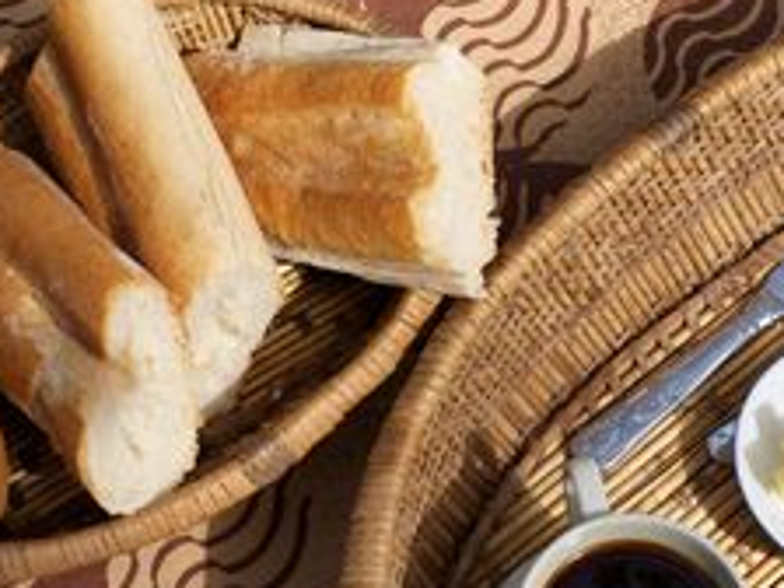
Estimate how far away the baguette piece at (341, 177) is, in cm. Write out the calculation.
Opposite edges: (202, 101), (490, 101)
Real span ~ 16.1 cm
Span in pixels = 490 - 202 = 288 px
Focal length ~ 1570 px
Distance from the camera = focal length * real span / span in pixels = 1570 * 16.1 / 288 = 87.8 cm
